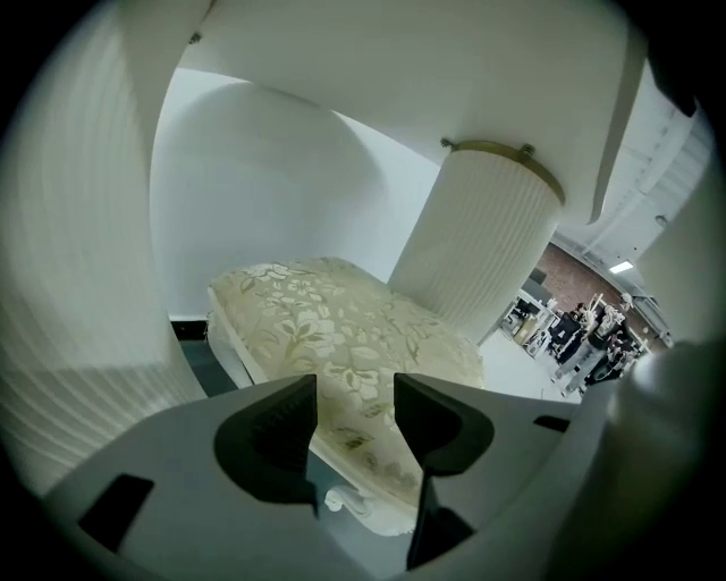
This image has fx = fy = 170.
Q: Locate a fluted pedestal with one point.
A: [478, 250]
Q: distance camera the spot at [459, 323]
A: ~12.0 inches
